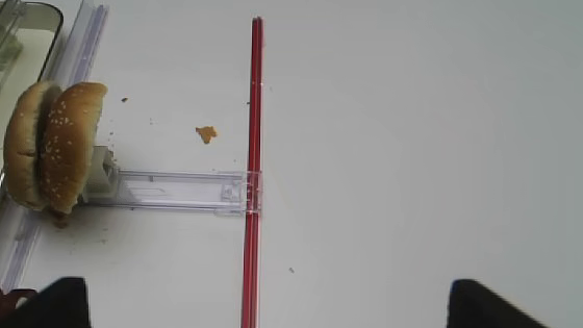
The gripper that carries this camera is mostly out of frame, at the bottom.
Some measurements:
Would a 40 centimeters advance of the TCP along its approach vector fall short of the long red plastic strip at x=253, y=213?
Nope.
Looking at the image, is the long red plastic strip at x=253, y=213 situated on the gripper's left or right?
Left.
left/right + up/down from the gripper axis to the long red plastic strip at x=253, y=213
Left: 1.1 centimeters, down: 10.0 centimeters.
